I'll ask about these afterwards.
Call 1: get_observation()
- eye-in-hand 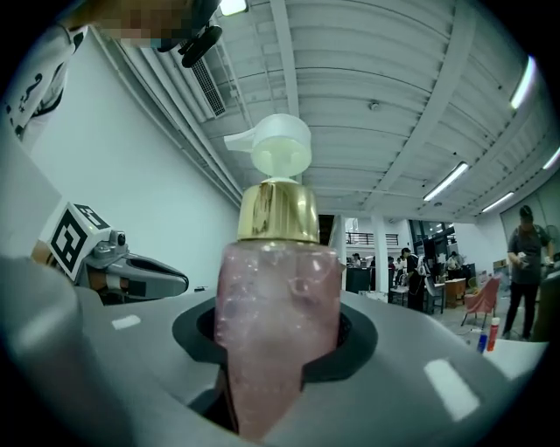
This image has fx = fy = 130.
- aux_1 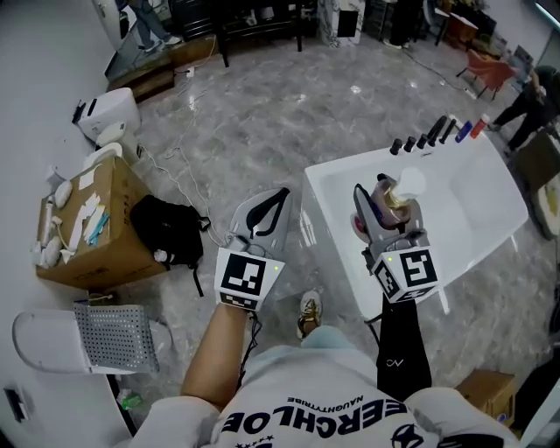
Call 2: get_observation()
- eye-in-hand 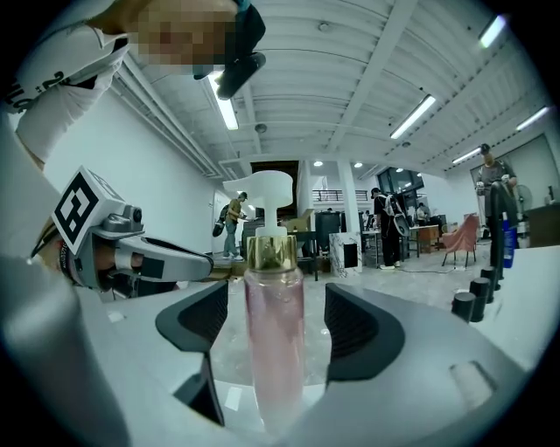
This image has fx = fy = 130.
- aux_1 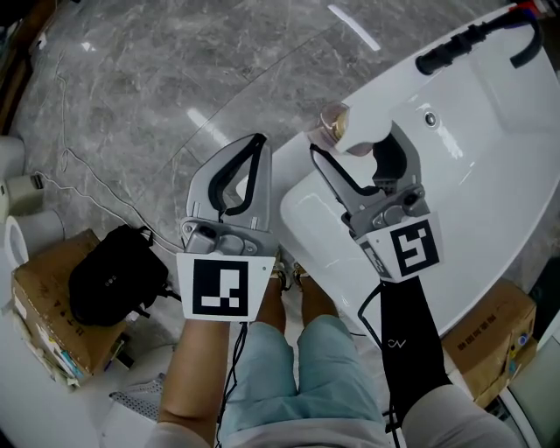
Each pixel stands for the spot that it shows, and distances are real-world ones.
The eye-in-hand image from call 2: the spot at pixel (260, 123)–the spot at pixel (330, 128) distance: 4.6 ft.
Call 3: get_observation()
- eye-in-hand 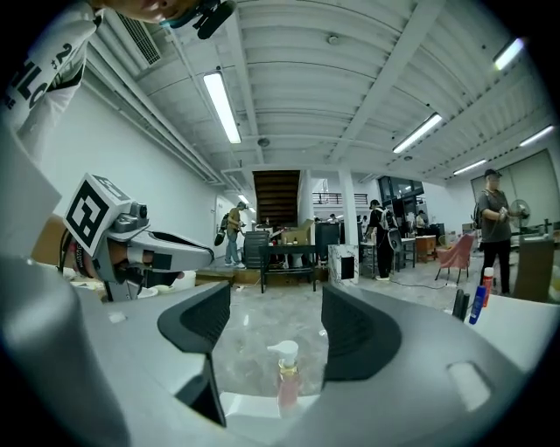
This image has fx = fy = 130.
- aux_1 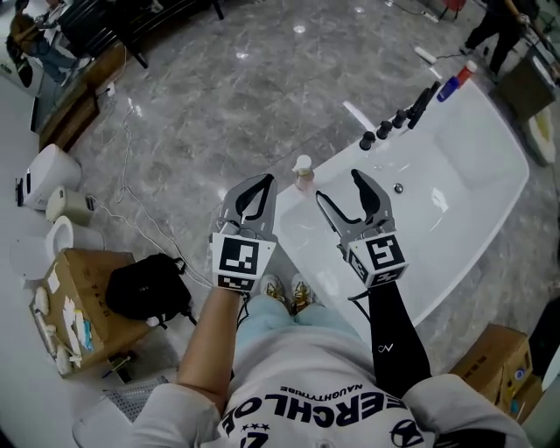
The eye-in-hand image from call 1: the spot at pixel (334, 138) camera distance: 5.2 ft.
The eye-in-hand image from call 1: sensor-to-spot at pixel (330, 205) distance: 10.8 ft.
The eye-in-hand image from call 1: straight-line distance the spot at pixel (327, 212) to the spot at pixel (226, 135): 8.9 ft.
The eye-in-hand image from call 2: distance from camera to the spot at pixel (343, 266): 6.9 ft.
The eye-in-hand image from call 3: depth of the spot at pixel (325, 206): 23.8 ft.
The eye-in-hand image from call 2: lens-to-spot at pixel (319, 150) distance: 9.8 ft.
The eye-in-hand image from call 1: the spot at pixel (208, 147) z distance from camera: 5.0 ft.
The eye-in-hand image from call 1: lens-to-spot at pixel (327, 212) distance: 10.5 ft.
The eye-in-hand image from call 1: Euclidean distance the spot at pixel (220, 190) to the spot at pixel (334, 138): 7.7 ft.
